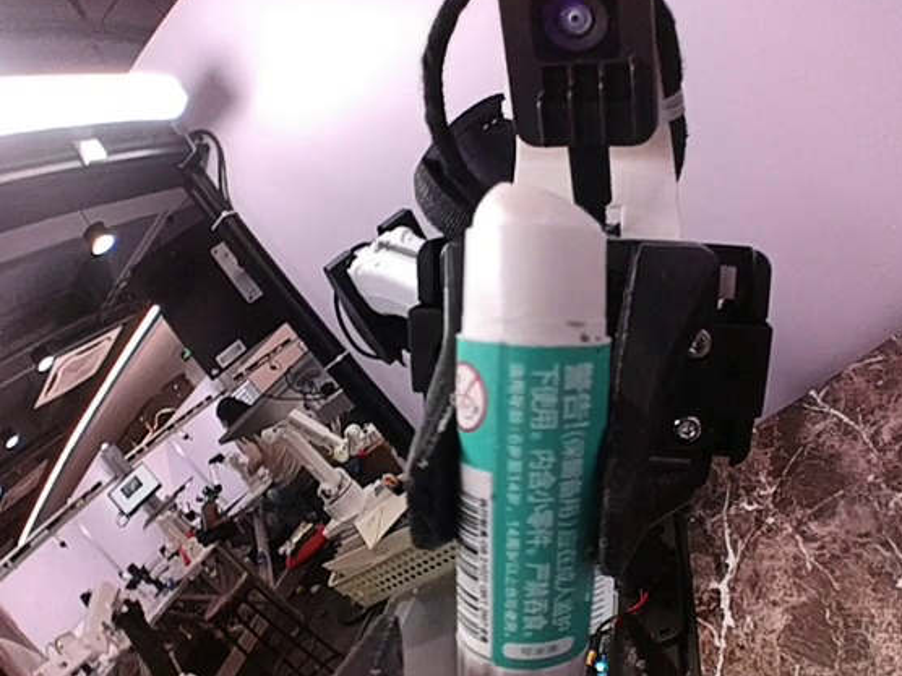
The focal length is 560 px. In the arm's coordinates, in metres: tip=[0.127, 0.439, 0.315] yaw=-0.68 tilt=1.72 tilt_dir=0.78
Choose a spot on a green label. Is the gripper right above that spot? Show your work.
Green label: pixel (529, 485)
Where the gripper would land: (506, 638)
Gap right in the image ≈ 0.025 m
Gap up in the image ≈ -0.008 m (as if seen from straight overhead; perspective puts the point's pixel above the landing spot)
Image right, in the arm's axes = (cos(yaw), sin(yaw)) = (cos(-0.68), sin(-0.68)) = (0.778, -0.629)
Image up, in the arm's axes = (-sin(yaw), cos(yaw)) = (0.629, 0.778)
Move = gap right * image right + gap up * image up = 0.025 * (0.778, -0.629) + (-0.008) * (0.629, 0.778) = (0.014, -0.022) m
Goal = tip + move = (0.127, 0.439) + (0.014, -0.022) = (0.141, 0.417) m
Length of the move = sqrt(0.014^2 + (-0.022)^2) = 0.026 m
Lined up (within 0.02 m)? 0.026 >= 0.02, so no
